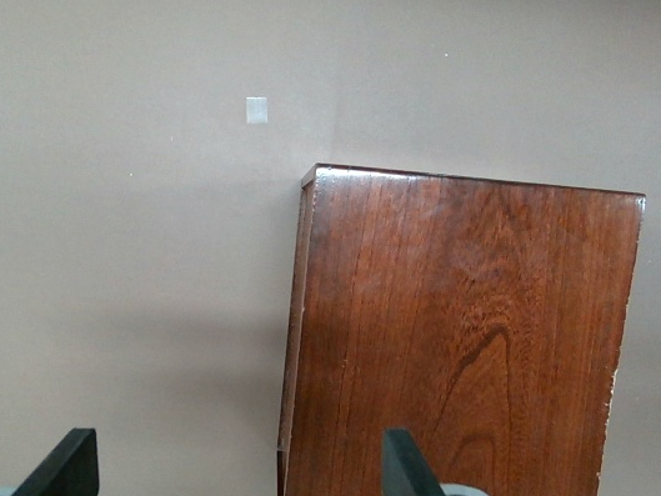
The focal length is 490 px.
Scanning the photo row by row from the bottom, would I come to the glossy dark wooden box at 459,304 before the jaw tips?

no

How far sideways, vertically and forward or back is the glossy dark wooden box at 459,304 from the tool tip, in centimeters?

right 15.8 centimetres, up 0.9 centimetres, forward 21.5 centimetres

